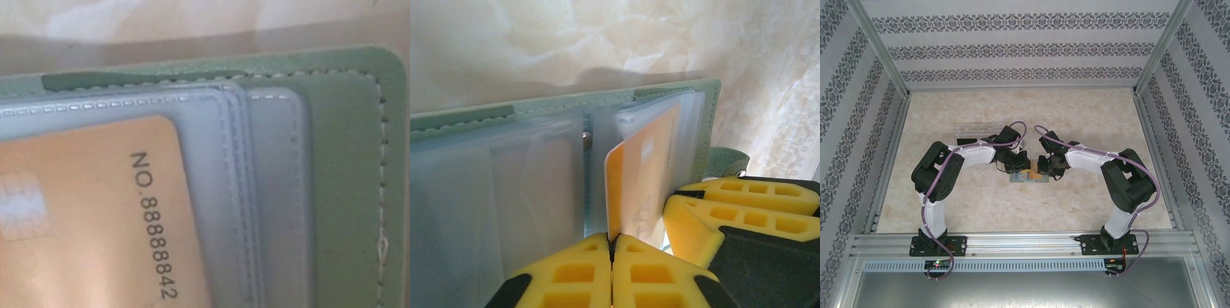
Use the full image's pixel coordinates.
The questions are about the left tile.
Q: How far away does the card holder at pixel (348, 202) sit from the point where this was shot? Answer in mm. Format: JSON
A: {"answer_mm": 77}
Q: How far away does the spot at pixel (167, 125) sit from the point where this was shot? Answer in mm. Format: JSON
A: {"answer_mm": 80}
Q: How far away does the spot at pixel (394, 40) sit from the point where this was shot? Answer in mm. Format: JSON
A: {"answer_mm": 73}
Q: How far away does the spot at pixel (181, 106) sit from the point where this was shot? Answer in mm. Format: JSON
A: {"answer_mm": 80}
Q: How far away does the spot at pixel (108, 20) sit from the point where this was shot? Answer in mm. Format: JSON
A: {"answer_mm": 89}
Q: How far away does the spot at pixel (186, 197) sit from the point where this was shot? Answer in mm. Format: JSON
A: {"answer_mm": 81}
